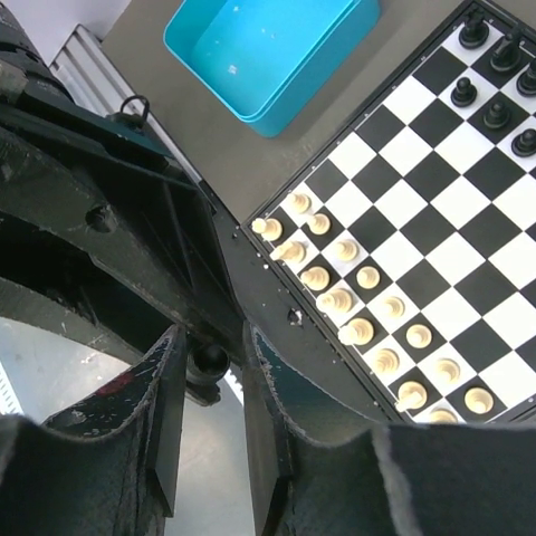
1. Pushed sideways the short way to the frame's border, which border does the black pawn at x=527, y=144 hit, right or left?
right
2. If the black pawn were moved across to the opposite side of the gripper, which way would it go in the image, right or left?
left
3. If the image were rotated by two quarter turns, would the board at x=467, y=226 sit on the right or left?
left
